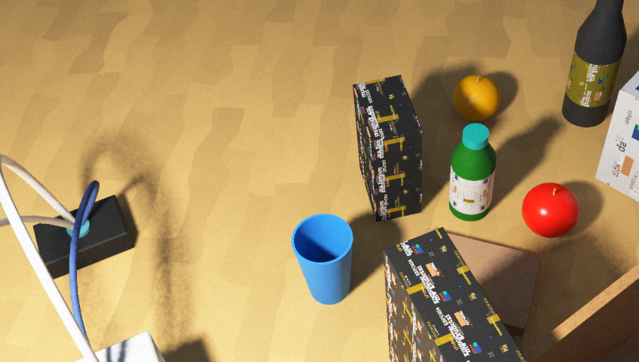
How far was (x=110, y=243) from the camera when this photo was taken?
1.001m

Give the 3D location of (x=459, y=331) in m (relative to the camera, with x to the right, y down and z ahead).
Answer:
(0.118, 0.127, 0.669)

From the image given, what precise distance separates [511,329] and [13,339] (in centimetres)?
59.1

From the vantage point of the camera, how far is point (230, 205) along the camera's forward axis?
1.057 meters

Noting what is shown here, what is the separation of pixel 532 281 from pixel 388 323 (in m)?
0.198

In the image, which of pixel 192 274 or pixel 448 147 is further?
pixel 448 147

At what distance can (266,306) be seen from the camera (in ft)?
3.132

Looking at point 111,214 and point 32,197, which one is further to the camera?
point 32,197

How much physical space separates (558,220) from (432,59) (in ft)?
1.199

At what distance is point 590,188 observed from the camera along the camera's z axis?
3.343 feet

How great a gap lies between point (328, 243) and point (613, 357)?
1.119 ft

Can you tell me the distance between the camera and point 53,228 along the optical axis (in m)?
1.016

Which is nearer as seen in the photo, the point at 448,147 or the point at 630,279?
the point at 630,279

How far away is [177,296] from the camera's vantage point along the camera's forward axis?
38.39 inches

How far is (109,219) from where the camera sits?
3.331ft

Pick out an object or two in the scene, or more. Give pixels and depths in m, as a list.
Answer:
- box (389,147): 0.909 m

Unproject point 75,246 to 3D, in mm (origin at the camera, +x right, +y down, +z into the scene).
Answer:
(-244, 65, 791)

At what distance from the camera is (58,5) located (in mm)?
1367
